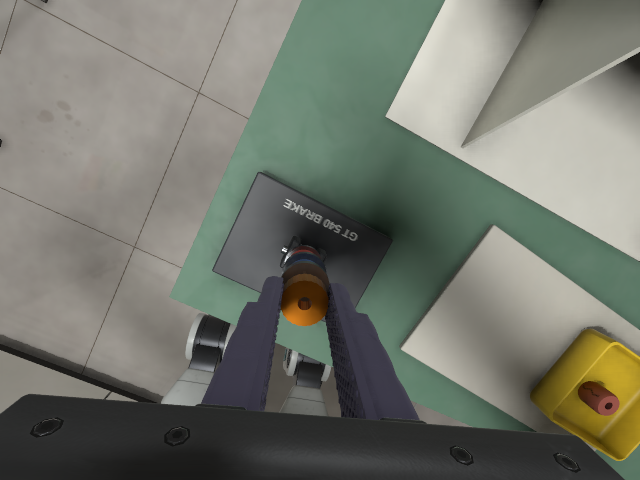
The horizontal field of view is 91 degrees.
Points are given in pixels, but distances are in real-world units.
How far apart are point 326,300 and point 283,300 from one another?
27 millimetres

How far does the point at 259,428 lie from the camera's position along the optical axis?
0.07 meters

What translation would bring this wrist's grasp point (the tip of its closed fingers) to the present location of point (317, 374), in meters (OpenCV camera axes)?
(0.004, 0.300, 0.580)

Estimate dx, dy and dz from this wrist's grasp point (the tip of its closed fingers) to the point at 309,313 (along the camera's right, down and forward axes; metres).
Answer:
(0.004, 0.009, -0.009)

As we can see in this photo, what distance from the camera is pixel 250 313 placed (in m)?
0.14

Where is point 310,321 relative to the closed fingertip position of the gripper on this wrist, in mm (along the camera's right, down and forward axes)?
(4, 14, -8)

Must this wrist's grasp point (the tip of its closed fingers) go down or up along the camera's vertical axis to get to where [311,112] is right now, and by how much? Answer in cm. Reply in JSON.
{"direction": "up", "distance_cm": 16.1}

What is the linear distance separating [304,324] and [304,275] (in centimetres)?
3.1

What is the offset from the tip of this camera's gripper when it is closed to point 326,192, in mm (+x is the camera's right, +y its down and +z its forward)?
(17, -86, 116)

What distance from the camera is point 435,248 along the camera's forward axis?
33.9cm

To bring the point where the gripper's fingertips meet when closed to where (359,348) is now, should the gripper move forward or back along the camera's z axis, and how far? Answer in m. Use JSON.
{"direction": "back", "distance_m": 0.081}

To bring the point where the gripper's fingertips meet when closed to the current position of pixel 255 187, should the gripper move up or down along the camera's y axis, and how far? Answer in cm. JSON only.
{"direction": "up", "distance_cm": 8.7}

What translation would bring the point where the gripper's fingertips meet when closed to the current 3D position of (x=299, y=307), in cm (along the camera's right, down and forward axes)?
(-0.3, 0.5, -0.9)

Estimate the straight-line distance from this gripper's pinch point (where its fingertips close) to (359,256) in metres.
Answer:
0.12

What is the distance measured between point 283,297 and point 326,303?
2.7cm

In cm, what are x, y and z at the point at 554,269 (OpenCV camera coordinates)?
(25.8, 3.2, 34.3)

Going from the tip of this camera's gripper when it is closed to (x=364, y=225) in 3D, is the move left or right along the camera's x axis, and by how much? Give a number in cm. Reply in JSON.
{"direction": "right", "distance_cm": 5.5}

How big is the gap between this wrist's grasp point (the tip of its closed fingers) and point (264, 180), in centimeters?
13.8

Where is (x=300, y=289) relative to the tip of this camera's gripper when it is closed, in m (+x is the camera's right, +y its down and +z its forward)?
(-0.002, -0.007, -0.012)

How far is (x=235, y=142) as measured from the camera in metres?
1.10
